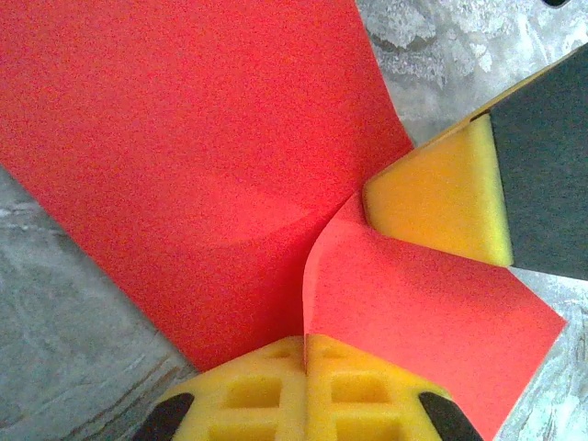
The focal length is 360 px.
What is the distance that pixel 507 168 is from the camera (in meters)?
0.08

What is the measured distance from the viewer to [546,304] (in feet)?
0.57

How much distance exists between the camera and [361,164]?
4.40 inches

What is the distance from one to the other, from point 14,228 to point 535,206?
0.10 metres

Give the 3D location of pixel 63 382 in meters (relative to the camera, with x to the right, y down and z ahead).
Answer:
(-0.044, 0.030, 0.067)

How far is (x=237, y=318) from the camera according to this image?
86 mm

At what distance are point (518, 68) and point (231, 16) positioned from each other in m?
0.15

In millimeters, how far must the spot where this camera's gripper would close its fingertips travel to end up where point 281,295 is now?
17

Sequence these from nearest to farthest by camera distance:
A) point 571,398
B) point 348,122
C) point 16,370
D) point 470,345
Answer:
point 16,370
point 348,122
point 470,345
point 571,398

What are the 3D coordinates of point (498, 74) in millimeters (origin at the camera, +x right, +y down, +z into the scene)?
(91, -67, 163)

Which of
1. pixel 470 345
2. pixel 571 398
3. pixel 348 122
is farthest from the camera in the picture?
pixel 571 398

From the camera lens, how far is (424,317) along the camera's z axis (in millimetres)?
123

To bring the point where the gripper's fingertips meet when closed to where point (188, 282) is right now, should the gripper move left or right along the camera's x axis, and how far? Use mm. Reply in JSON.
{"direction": "left", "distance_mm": 26}

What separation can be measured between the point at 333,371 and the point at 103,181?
0.06m

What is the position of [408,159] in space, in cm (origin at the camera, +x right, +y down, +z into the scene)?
(2.9, -1.6, 9.5)

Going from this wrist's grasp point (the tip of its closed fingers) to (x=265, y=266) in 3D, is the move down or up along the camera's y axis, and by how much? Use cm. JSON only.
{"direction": "up", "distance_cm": 2.3}

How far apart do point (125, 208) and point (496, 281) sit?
14.4 centimetres

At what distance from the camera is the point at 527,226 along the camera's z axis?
0.08 meters

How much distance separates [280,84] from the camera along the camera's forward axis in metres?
0.10

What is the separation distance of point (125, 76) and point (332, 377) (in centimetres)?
7.4

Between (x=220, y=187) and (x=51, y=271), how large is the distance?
0.124 feet

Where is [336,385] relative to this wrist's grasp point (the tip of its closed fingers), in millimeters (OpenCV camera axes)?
(6, -2, -22)

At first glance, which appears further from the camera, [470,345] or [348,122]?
[470,345]

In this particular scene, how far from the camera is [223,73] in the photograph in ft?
0.29

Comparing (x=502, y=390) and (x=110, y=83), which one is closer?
(x=110, y=83)

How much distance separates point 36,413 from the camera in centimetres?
6.4

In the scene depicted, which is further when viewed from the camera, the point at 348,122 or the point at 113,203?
the point at 348,122
